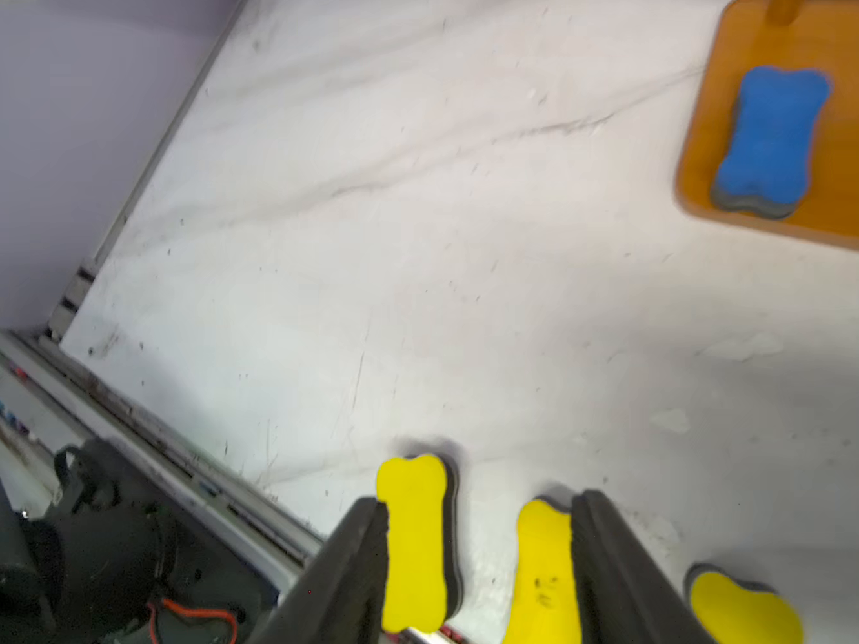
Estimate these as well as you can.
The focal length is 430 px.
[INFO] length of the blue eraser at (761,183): 0.068 m.
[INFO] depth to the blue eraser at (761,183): 0.202 m.
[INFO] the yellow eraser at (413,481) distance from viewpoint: 0.224 m.
